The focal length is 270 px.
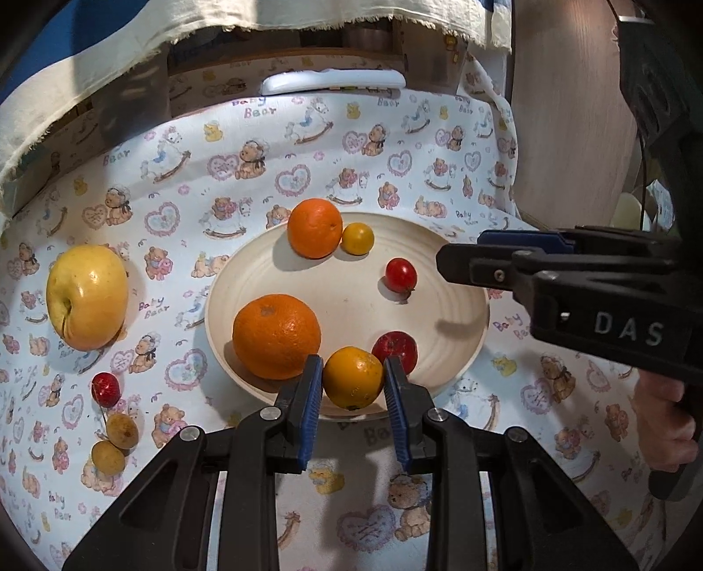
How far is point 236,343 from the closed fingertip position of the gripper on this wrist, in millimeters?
61

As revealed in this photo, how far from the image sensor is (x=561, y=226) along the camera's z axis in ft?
0.976

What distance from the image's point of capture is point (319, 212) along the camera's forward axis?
0.210 m

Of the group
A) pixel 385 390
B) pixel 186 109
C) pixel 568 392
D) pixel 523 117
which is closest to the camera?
pixel 385 390

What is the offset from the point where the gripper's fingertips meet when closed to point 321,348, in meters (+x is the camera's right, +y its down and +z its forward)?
(-0.018, 0.001, 0.037)

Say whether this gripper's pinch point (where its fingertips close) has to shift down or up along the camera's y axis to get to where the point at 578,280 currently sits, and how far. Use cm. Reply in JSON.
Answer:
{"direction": "up", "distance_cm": 3.8}

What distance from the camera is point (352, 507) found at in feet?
0.334

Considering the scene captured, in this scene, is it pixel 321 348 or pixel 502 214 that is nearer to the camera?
pixel 321 348

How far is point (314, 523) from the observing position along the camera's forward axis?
9.5cm

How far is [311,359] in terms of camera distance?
11.2 cm

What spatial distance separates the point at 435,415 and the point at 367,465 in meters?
0.071

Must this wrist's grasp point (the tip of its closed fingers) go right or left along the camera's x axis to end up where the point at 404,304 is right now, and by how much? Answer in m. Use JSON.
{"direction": "right", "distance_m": 0.040}

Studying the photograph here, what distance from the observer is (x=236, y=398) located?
147mm

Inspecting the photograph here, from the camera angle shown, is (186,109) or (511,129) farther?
(511,129)

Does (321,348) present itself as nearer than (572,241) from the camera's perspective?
No

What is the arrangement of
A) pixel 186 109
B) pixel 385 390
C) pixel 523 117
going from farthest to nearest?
pixel 523 117 → pixel 186 109 → pixel 385 390

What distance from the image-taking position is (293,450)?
0.065m

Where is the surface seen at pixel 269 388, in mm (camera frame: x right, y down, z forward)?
(-45, 53, 138)

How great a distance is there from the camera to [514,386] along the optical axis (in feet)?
0.476

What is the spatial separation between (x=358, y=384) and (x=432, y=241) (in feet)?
0.533

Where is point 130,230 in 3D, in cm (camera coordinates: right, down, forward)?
(-20.2, -5.8, 18.3)

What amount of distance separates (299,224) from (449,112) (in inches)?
9.79

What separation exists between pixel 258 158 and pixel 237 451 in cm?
22.9

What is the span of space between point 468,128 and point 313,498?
422 millimetres

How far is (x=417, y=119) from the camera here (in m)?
0.258

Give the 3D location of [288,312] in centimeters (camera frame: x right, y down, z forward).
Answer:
(-3.2, 1.0, 14.0)

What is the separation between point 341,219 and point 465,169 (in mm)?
227
